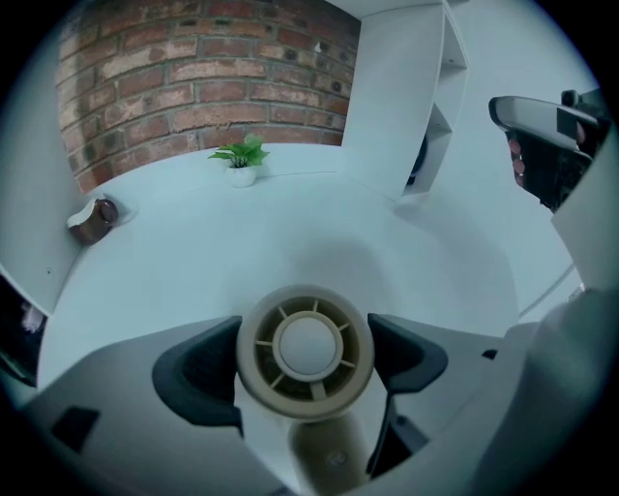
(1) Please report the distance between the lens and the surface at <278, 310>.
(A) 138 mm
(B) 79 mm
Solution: (B) 79 mm
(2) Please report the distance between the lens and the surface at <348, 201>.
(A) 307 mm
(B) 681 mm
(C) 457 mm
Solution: (A) 307 mm
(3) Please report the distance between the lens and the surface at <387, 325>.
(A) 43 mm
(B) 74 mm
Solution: (B) 74 mm
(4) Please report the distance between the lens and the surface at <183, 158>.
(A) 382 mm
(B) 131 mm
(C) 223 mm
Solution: (C) 223 mm
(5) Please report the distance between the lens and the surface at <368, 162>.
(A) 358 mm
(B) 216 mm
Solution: (A) 358 mm
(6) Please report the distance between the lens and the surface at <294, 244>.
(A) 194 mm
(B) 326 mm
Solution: (A) 194 mm
